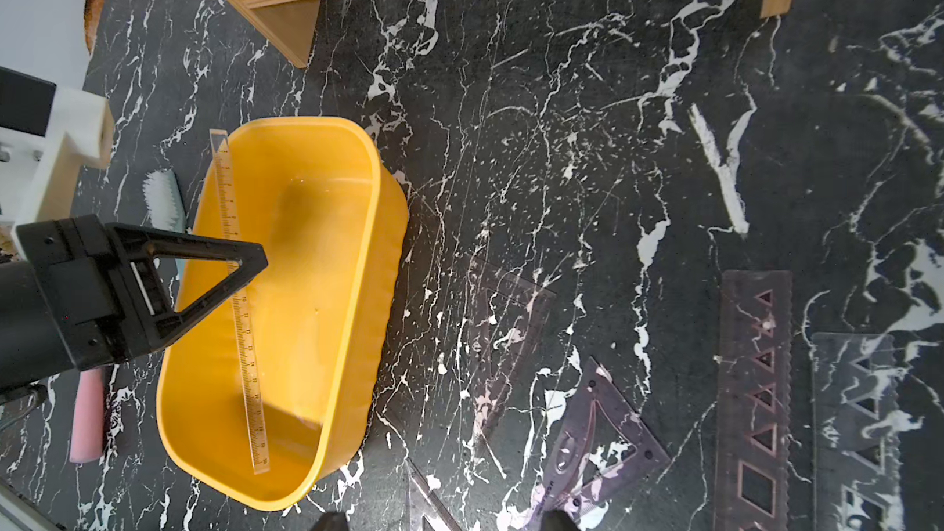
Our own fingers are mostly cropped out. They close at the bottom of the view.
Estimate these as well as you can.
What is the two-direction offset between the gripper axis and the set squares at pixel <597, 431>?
right: 9.1 centimeters, down: 8.1 centimeters
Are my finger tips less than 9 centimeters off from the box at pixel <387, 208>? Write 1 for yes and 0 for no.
0
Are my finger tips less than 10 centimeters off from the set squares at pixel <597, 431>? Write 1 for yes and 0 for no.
0
